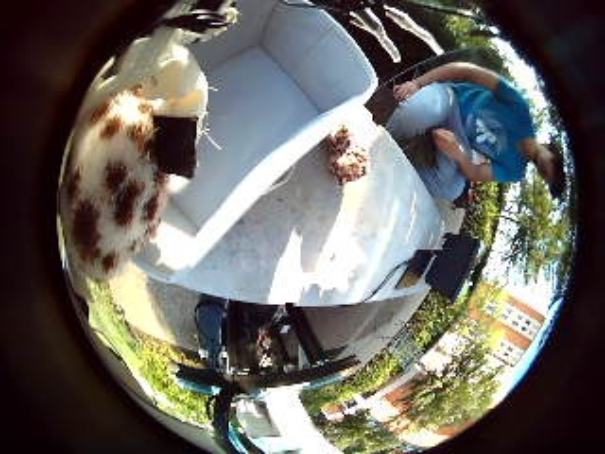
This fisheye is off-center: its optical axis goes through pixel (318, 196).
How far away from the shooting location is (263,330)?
1.342 ft

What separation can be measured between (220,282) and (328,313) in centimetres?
133.5

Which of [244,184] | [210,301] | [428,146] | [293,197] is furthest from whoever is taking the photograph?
[428,146]

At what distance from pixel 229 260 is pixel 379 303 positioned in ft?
6.94

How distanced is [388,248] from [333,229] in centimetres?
28.5

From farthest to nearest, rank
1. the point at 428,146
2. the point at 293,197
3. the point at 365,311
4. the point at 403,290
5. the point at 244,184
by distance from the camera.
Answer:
the point at 365,311 > the point at 403,290 > the point at 428,146 > the point at 293,197 > the point at 244,184

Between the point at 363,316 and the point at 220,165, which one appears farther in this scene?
the point at 363,316

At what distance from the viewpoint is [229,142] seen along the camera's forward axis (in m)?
0.21

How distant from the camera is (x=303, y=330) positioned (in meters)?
0.40

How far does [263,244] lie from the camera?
28.9 cm

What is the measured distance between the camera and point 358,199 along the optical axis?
0.37m

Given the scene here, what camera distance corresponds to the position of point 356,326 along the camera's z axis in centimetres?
158.8

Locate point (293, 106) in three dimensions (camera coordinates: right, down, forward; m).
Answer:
(-0.043, -0.198, 0.234)

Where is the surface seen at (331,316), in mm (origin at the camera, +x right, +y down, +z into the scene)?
(164, 1118, 1281)

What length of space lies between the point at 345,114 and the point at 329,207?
0.751 feet

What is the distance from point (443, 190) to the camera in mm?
555

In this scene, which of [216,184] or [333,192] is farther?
[333,192]

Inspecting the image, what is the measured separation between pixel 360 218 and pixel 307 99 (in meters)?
0.32

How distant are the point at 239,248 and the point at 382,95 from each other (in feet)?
4.72

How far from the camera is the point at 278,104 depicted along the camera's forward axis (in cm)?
22.2

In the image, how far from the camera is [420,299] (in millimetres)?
2876

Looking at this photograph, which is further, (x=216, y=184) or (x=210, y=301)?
(x=210, y=301)

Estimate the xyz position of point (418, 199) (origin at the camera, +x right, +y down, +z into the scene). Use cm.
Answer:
(44.5, -4.7, 53.4)
